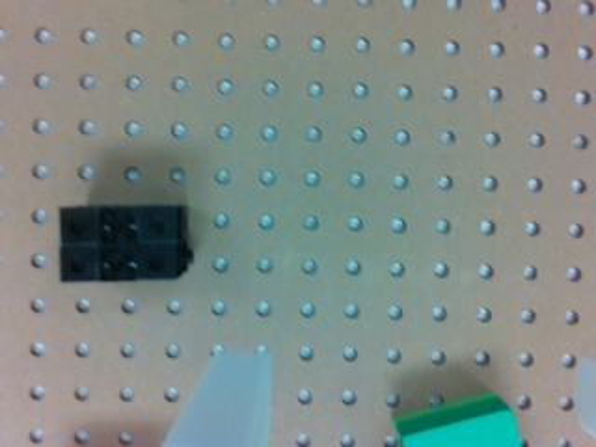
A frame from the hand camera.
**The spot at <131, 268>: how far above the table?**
1.4 inches

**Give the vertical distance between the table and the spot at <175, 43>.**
0.0 inches

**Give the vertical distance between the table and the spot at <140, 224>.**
1.5 inches

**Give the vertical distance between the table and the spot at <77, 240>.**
1.5 inches

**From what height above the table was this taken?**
12.8 inches

